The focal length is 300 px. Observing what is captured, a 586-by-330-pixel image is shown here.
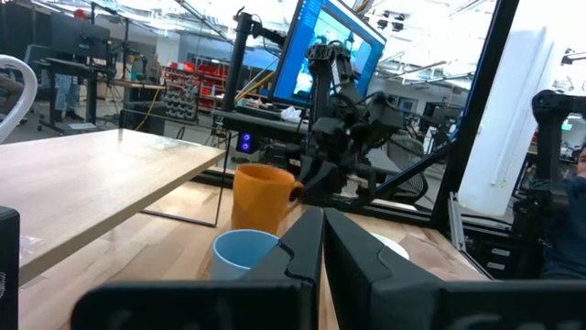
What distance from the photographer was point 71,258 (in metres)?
0.326

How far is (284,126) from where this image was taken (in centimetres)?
113.4

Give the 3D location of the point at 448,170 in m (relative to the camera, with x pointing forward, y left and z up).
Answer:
(0.742, -0.383, -0.006)

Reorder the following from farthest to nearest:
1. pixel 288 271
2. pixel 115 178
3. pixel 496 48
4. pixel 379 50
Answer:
pixel 379 50 → pixel 496 48 → pixel 115 178 → pixel 288 271

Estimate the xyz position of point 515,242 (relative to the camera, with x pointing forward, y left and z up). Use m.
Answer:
(0.762, -0.572, -0.194)

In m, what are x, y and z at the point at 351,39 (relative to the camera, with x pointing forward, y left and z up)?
(1.231, -0.231, 0.532)

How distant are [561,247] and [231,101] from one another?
1119 millimetres

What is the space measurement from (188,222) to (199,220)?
0.134 feet

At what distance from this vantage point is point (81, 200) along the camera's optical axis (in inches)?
9.32

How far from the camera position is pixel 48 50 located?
124.92 inches

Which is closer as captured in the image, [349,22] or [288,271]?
[288,271]

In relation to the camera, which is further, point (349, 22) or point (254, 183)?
point (349, 22)

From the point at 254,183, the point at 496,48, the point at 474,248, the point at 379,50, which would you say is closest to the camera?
the point at 254,183

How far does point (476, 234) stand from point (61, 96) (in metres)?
4.201

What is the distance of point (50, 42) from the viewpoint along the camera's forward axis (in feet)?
10.278

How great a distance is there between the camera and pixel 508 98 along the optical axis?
339.3 cm

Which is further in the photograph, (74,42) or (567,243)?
(74,42)

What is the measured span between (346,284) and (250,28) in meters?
1.207

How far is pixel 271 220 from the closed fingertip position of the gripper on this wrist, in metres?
0.324

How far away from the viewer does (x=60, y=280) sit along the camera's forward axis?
11.53 inches

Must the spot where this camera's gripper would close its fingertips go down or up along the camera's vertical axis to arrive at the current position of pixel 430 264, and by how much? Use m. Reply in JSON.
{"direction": "down", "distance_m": 0.148}

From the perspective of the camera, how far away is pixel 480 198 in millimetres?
3629

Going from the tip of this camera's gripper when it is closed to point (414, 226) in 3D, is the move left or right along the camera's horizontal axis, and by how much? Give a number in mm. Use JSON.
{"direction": "right", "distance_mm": 290}

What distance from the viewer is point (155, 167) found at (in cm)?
35.2

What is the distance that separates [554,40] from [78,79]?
536.8cm

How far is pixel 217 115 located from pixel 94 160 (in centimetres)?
84.5

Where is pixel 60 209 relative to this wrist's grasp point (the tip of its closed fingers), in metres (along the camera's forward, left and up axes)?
(0.107, 0.183, -0.012)
